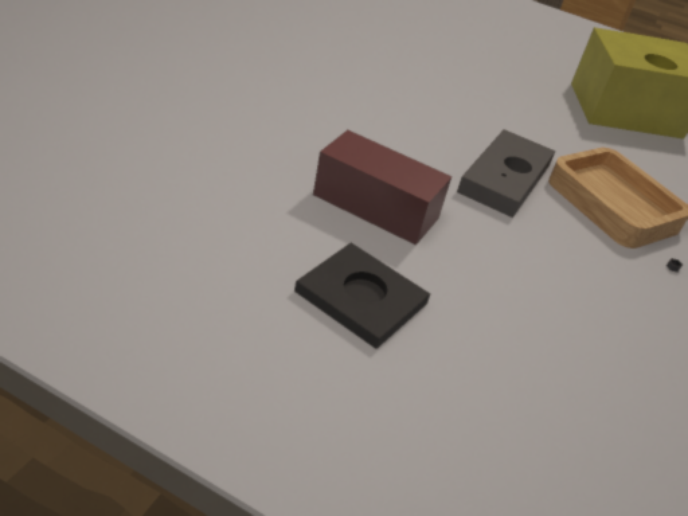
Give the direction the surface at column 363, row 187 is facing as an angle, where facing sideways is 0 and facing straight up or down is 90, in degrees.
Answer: 0°
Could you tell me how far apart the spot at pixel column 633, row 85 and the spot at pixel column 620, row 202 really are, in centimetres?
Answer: 14.6 centimetres
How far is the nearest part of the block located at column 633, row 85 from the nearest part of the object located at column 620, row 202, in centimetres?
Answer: 7.6 centimetres
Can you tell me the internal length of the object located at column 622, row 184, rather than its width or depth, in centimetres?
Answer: 8.4 centimetres
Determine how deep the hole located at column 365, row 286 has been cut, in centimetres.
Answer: 0.7 centimetres
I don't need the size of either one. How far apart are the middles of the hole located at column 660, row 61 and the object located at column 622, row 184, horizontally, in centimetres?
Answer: 16.7 centimetres
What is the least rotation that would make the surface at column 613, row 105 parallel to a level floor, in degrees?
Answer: 90°
